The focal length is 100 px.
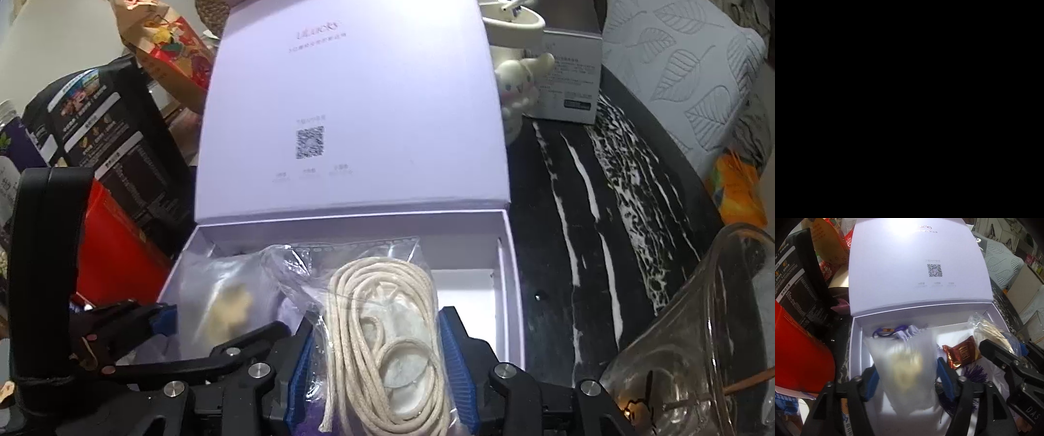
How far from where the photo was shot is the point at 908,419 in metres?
0.101

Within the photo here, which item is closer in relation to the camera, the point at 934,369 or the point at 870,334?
the point at 934,369

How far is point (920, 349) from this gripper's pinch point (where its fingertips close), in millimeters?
24

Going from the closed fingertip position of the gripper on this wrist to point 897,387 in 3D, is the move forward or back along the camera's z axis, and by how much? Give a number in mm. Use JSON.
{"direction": "back", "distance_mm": 33}

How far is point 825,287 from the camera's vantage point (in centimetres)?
12.0

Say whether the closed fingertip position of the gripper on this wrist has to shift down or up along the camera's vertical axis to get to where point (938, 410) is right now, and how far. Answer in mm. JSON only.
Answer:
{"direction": "down", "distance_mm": 74}

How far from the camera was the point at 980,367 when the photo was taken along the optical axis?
0.426ft

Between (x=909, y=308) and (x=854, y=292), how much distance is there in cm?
7.2

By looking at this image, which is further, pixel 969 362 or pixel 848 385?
pixel 969 362

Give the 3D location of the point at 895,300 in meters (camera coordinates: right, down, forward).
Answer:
(-0.015, -0.036, 0.115)

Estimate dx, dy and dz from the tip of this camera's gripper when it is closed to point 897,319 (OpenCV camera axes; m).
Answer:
(-0.015, -0.050, 0.002)

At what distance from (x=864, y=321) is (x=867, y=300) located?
28 millimetres

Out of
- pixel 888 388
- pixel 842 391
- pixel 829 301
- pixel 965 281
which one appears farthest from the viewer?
pixel 829 301

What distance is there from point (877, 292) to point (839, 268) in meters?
0.139

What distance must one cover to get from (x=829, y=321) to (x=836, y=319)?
0.76 inches

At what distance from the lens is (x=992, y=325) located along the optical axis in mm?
99

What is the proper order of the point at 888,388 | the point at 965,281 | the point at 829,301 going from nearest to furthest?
the point at 888,388, the point at 965,281, the point at 829,301

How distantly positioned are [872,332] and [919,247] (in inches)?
5.41

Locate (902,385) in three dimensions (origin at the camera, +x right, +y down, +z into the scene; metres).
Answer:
(-0.006, 0.057, 0.099)

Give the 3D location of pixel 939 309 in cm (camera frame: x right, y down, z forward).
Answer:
(4.0, -2.8, 12.9)

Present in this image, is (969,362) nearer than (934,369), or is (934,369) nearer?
(934,369)

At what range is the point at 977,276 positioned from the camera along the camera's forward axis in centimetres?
11.9

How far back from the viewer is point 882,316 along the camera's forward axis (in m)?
0.121

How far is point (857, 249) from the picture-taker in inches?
3.77

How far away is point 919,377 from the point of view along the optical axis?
104mm

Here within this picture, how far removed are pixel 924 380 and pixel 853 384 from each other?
2.92 inches

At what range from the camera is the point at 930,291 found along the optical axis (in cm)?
11.7
